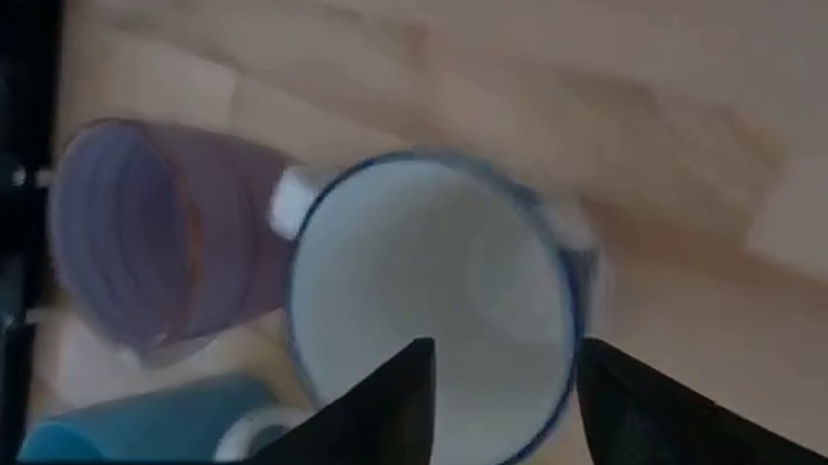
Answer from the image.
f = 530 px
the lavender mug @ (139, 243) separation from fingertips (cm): 18
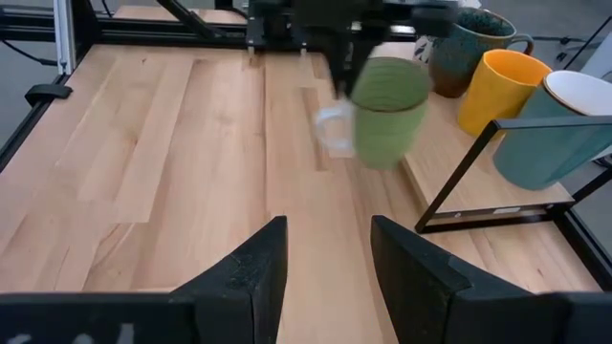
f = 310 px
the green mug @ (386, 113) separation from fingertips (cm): 21
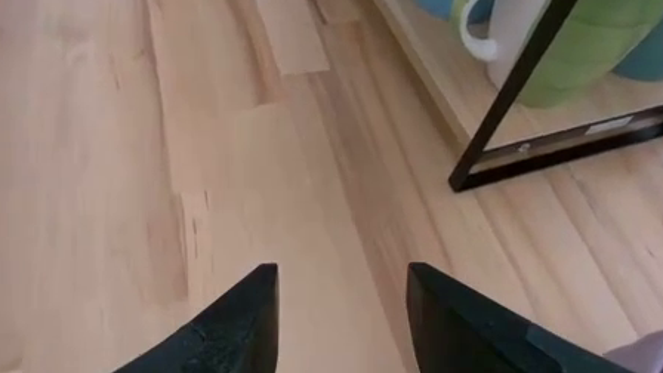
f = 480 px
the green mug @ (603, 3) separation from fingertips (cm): 22
